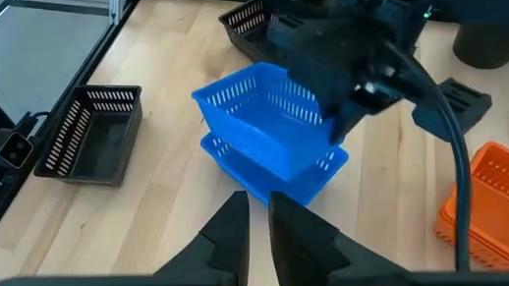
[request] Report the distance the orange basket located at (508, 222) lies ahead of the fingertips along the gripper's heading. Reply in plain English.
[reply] The approach depth from the fingertips to the orange basket located at (508, 222) is about 21.9 centimetres.
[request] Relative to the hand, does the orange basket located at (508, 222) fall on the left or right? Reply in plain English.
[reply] Measured against the claw, the orange basket located at (508, 222) lies right.
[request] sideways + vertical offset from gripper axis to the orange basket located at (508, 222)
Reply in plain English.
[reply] Aligning the claw with the orange basket located at (508, 222) in gripper coordinates takes 31.0 centimetres to the right and 14.6 centimetres down.
